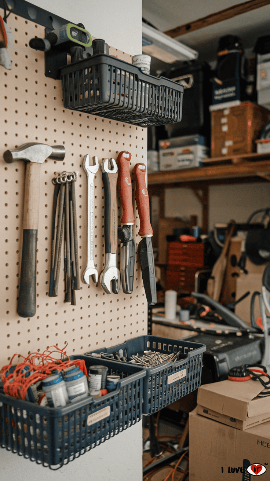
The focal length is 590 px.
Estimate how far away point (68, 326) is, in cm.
114.1
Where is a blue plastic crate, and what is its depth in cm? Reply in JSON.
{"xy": [167, 372], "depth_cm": 109.6}
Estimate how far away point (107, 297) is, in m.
1.230
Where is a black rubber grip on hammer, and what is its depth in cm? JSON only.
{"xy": [28, 275], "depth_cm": 100.9}
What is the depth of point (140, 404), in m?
1.045
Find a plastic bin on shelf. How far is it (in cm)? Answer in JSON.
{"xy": [120, 92], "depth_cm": 105.4}
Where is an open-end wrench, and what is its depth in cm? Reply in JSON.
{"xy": [110, 227], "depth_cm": 117.6}
